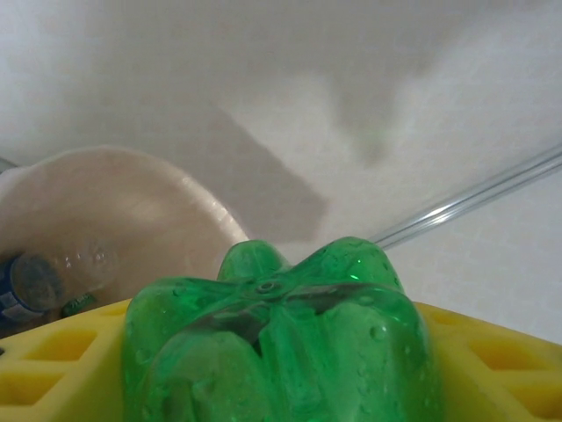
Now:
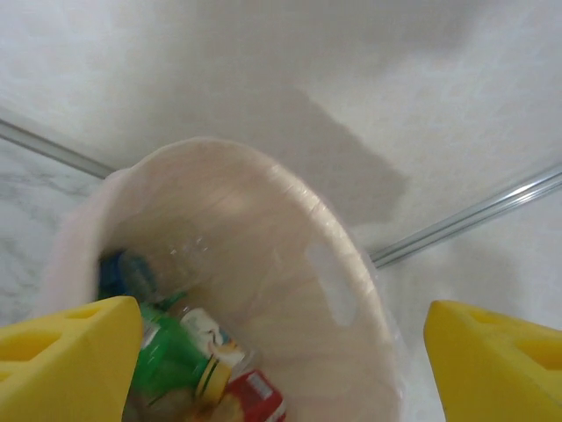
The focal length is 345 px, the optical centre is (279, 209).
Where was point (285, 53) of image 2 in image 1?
[211, 77]
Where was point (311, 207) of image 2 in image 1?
[220, 219]
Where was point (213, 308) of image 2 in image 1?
hidden
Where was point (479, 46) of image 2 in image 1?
[381, 89]
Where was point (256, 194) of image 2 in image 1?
[168, 204]
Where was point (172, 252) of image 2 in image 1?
[83, 257]
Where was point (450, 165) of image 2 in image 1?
[364, 191]
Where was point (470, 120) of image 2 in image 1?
[379, 152]
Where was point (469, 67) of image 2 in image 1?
[374, 105]
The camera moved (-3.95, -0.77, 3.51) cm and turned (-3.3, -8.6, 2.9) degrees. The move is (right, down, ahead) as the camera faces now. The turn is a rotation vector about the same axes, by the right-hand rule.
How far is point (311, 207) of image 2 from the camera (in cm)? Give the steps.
Match in image 1: (220, 219)
Lens distortion: small
Corrected for the turn = (220, 219) rotated by (3.3, 8.6, -2.9) degrees = (272, 201)
Parallax in x = 272 − 311 = -39 px
Pixels from centre = 272 − 279 = -7 px
Depth = (focal length × move right − pixels from centre × move ahead) / parallax = (345 × (-3.95) − (-7) × 3.51) / (-39) = (-1362.75 − (-24.57)) / (-39) = -1338.18 / (-39) = 34.3 cm
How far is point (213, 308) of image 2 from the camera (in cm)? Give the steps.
Match in image 1: hidden, so can't triangulate
Depth by eye ≈ 41.7 cm
